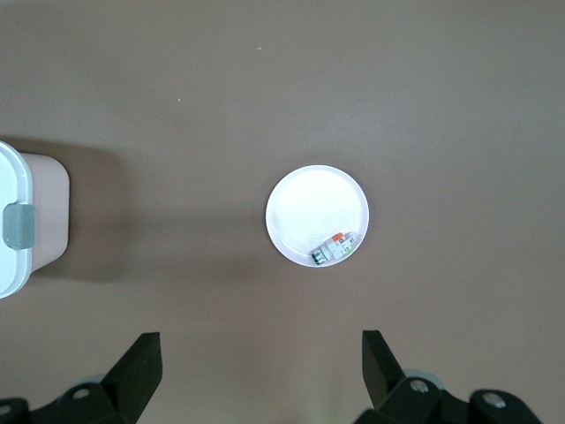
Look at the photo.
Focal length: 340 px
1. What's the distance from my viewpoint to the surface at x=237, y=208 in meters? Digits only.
0.63
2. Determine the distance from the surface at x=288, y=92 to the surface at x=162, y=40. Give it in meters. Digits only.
0.24
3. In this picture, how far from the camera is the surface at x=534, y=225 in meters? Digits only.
0.62
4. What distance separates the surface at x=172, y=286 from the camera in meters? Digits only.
0.65
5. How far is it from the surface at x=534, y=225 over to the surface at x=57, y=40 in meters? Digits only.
0.92
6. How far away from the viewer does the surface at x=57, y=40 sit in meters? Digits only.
0.60
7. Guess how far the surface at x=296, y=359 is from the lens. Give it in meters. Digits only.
0.67
